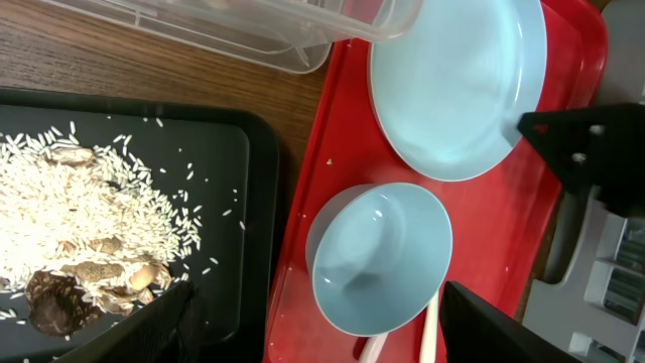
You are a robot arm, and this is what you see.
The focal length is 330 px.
Measured only along the gripper's pointing direction, how far away from the fingertips is the black tray near x=225, y=139?

13.9 cm

alignment move for the black tray near x=225, y=139?

6.5 cm left; 0.1 cm up

I need to center on the pale blue bowl near x=379, y=238. Shift left or right?

Right

How far must the jaws travel forward to reach the level of the pale blue bowl near x=379, y=238?

16.1 cm

